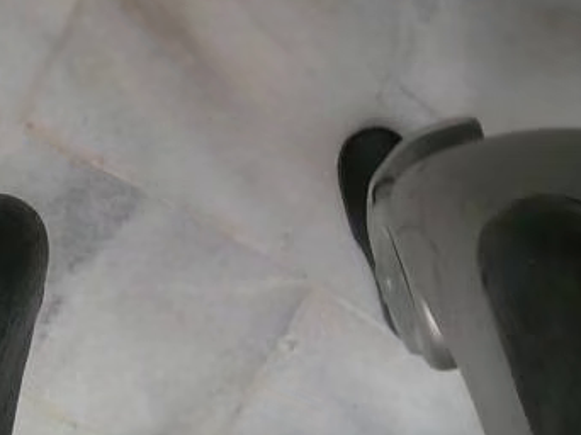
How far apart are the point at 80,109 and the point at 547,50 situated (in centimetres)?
39.7

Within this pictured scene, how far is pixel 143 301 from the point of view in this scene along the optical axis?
62.2cm

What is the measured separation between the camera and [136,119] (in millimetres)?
595

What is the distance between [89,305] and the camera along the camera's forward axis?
62.5 centimetres

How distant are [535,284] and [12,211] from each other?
0.226ft

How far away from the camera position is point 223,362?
24.74 inches

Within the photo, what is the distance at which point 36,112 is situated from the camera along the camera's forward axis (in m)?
0.60

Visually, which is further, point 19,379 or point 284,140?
point 284,140

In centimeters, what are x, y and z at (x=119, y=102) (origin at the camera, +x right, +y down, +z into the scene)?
(-15.0, -10.1, 59.2)

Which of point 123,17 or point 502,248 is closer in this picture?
point 502,248

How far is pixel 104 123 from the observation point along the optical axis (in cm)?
59.6

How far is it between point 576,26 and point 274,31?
24.4cm

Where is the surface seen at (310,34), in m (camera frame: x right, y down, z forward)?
(0.016, -0.154, 0.580)

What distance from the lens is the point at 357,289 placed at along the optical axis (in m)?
0.61

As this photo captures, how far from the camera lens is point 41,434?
2.128 feet

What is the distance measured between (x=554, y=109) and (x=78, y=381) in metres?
0.48

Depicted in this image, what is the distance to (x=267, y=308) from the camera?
0.62 metres

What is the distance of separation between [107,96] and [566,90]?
38.5 centimetres

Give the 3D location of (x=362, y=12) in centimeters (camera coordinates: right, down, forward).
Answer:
(5.9, -17.0, 57.7)

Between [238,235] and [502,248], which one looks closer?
[502,248]

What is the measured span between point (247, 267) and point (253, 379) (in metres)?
0.10
